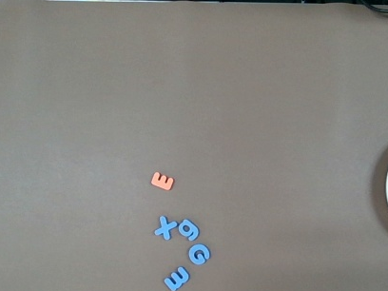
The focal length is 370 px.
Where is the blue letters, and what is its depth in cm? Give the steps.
Location: (177, 278)
Edge pixels: (168, 286), (186, 271)
Apparent size = sqrt((186 - 168)**2 + (286 - 271)**2) = 23 px
Actual size ~ 3.8 cm
Depth = focal length * actual size / apparent size = 370 * 3.8 / 23 = 61.1 cm
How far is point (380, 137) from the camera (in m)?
0.606
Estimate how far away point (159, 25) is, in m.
0.597
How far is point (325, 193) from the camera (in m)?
0.603
